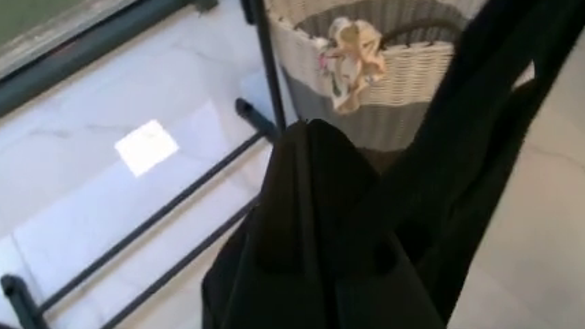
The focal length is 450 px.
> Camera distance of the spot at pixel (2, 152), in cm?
roughly 131.0cm
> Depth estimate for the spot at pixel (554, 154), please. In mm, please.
roughly 1197mm
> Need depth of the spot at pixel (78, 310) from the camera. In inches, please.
roughly 40.8in
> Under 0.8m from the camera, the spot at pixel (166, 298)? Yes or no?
no
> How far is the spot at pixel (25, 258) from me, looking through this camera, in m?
roughly 1.115m
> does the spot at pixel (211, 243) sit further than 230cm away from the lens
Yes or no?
no
